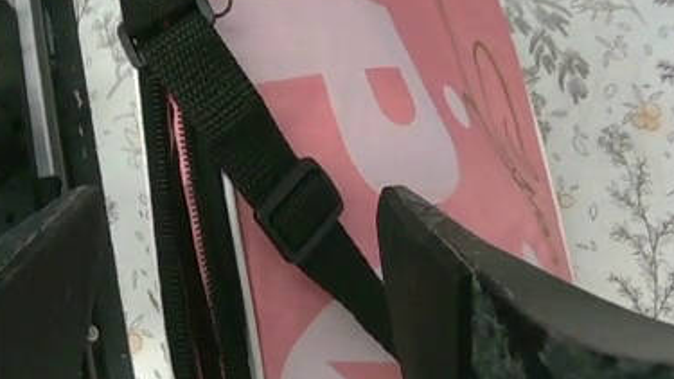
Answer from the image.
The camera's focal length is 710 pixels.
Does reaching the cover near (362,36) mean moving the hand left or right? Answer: Right
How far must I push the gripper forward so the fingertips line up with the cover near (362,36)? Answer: 81 mm
